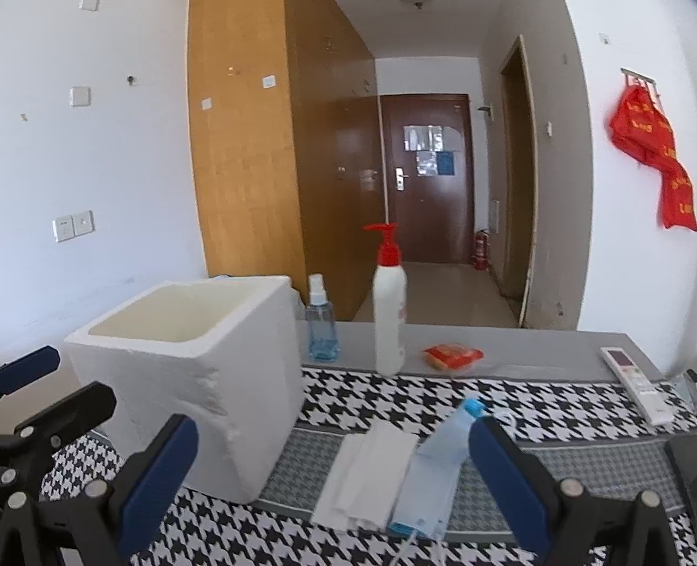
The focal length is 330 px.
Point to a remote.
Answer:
[637, 385]

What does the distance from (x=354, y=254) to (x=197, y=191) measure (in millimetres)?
1233

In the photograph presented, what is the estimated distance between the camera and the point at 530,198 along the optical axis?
7.754 feet

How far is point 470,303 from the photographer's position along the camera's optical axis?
261.2 centimetres

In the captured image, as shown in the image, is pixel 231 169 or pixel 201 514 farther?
pixel 231 169

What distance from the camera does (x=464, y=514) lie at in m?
0.215

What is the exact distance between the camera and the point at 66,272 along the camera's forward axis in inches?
34.06

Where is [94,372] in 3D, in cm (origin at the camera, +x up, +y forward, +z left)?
(-7.1, 21.5, 21.9)

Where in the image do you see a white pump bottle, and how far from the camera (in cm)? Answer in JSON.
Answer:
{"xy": [389, 312], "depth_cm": 40.4}

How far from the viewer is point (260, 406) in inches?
10.24

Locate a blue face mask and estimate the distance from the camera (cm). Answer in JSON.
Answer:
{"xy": [432, 479], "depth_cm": 24.8}

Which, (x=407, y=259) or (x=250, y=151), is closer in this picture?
(x=250, y=151)

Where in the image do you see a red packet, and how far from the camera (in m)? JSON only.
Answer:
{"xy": [454, 358], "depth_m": 0.422}

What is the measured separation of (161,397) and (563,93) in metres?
1.780

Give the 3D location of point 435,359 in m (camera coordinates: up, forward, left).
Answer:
(-0.103, 0.437, -0.121)

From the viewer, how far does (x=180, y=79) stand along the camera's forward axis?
132.8 cm

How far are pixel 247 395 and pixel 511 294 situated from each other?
2.856 meters

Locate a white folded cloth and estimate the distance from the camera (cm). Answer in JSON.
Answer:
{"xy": [367, 474], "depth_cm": 25.7}

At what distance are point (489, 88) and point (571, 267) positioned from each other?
7.946ft

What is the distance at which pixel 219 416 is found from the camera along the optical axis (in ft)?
0.672

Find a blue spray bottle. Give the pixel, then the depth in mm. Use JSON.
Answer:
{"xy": [322, 320], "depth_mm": 467}

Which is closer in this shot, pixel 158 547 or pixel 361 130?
pixel 158 547

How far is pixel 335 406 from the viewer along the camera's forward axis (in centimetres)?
37.7
